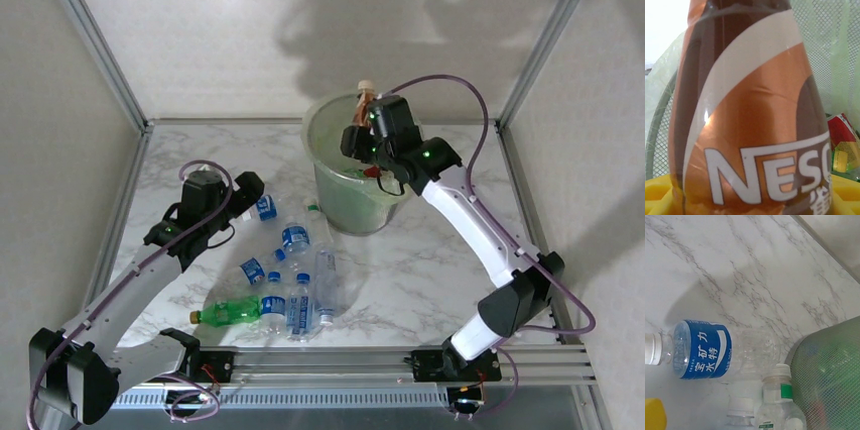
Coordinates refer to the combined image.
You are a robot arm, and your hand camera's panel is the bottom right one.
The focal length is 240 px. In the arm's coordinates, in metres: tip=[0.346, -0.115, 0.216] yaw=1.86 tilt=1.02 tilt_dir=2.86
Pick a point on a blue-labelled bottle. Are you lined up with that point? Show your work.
Blue-labelled bottle: pixel (701, 348)
Going straight down, the gripper lands at: (646, 407)
Offset right in the image ~ 0.026 m
Offset up in the image ~ 0.056 m
Image right, in the arm's axes = (cos(yaw), sin(yaw)) = (cos(1.86), sin(1.86)) = (-0.285, 0.958)
Image up, in the arm's axes = (-sin(yaw), cos(yaw)) = (-0.958, -0.285)
Move = offset right * image right + offset up * image up = 0.026 * (-0.285, 0.958) + 0.056 * (-0.958, -0.285) = (-0.061, 0.009) m
Target = tip + move = (0.346, -0.115) + (-0.061, 0.009) = (0.285, -0.106) m
Length of the move = sqrt((-0.061)**2 + 0.009**2) = 0.062 m
Lined up (within 0.02 m)? 0.062 >= 0.02, so no
